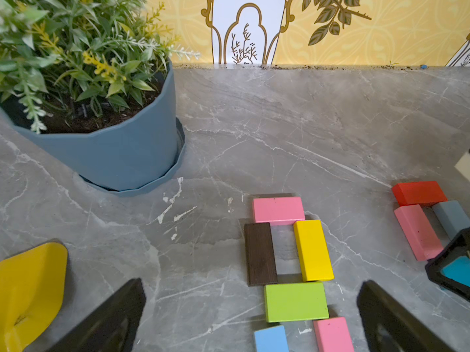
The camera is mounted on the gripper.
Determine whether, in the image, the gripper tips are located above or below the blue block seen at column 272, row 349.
Above
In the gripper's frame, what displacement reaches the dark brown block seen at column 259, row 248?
Right: 1.3 centimetres, down: 9.3 centimetres and forward: 11.3 centimetres
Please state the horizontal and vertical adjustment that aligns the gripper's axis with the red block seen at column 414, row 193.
Right: 22.4 centimetres and down: 7.5 centimetres
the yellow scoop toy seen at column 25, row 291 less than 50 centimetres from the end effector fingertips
Yep
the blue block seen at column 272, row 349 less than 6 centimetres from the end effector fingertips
Nope
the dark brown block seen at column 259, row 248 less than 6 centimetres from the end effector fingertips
Nope
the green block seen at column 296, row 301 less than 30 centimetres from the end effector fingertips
Yep
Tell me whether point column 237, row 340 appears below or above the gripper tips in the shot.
Below
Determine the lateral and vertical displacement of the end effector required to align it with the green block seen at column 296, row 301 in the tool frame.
Right: 4.8 centimetres and down: 12.0 centimetres
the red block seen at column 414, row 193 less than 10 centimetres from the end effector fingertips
Nope
